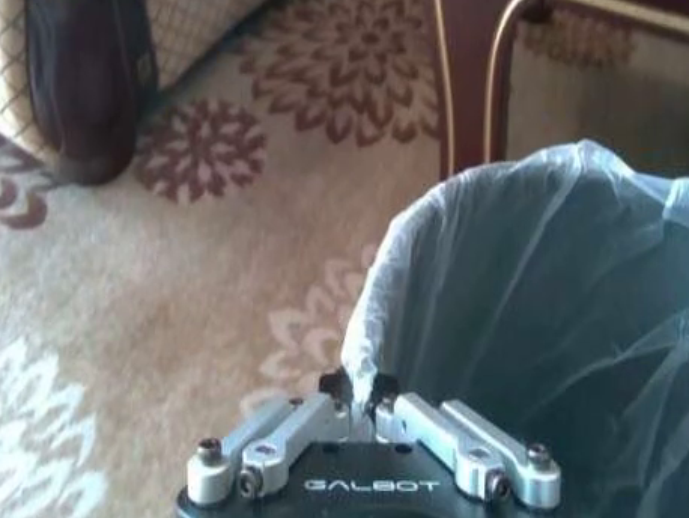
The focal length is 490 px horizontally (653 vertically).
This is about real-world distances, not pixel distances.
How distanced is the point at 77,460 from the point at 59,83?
378mm

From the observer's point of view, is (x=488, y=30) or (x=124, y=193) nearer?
(x=488, y=30)

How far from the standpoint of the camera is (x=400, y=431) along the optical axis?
0.165m

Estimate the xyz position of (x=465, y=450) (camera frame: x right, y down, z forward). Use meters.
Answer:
(0.034, 0.041, 0.143)

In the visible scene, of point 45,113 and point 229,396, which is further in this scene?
point 45,113

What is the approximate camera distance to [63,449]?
1.672 feet

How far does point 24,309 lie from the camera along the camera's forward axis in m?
0.604

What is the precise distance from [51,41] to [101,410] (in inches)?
14.41

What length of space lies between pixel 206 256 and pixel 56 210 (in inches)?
9.60

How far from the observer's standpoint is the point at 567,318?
26.6cm

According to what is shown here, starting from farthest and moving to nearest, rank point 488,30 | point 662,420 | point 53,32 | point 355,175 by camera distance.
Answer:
point 355,175 → point 53,32 → point 488,30 → point 662,420

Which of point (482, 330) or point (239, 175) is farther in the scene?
point (239, 175)

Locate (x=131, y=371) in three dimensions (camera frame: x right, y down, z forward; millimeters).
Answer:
(-247, 96, 563)

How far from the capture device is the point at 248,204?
0.739m

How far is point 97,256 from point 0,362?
0.149m

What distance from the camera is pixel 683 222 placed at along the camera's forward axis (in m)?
0.234

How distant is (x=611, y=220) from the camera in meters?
0.247

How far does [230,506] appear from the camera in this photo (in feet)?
0.442

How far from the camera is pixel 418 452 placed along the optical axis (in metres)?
0.155

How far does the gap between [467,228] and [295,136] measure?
2.109ft

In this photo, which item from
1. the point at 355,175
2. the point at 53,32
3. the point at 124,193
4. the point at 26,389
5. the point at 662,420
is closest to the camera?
the point at 662,420

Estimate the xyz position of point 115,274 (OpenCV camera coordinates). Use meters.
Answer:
(-0.306, 0.015, 0.642)

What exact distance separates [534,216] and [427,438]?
0.434ft
